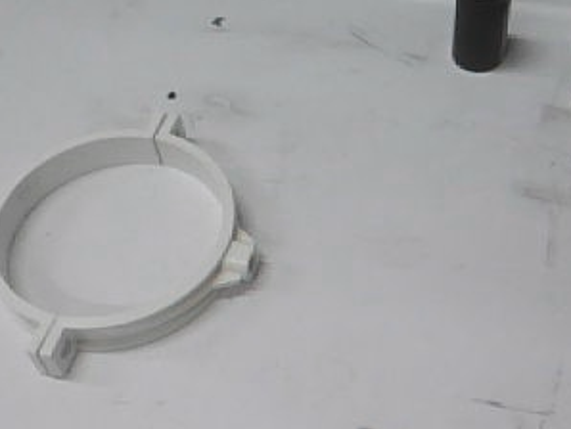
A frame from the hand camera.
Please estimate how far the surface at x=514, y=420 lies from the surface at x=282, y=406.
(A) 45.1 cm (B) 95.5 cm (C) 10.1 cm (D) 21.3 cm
C

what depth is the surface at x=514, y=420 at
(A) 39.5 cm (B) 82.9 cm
A

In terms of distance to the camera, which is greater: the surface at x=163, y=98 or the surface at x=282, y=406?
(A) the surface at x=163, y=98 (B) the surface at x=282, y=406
A

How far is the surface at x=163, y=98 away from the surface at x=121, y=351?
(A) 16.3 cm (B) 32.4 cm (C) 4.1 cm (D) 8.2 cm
A

